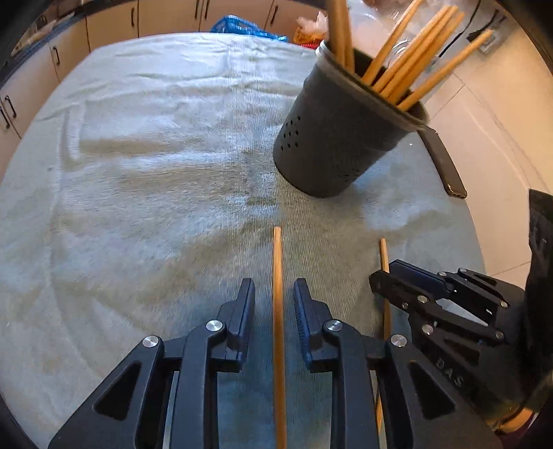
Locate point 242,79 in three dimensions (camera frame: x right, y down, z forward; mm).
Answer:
(-39, -181, 205)

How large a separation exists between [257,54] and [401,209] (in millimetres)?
299

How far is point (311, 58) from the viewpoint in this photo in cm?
28.6

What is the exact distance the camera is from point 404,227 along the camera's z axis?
0.190m

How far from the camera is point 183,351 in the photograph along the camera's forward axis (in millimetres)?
68

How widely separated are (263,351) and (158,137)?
0.594 ft

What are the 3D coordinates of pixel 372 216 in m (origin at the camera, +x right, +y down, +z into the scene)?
(0.089, -0.013, 0.181)

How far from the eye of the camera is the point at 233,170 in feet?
0.510

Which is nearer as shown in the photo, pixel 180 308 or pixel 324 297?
pixel 180 308

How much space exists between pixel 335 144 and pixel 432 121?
0.575 m

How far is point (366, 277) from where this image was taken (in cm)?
15.6

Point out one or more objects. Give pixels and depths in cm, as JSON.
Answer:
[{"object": "dark grey perforated utensil holder", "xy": [331, 137], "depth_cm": 11.4}, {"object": "dark phone", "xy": [446, 162], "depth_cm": 28.2}, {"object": "pale blue-green towel", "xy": [155, 172], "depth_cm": 13.7}]

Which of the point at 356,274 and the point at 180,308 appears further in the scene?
the point at 356,274

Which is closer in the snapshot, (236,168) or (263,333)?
(263,333)

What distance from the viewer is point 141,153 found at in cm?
13.8

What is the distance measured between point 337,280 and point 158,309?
123 mm

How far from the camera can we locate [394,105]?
0.263 ft

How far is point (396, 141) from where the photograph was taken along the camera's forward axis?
0.353ft
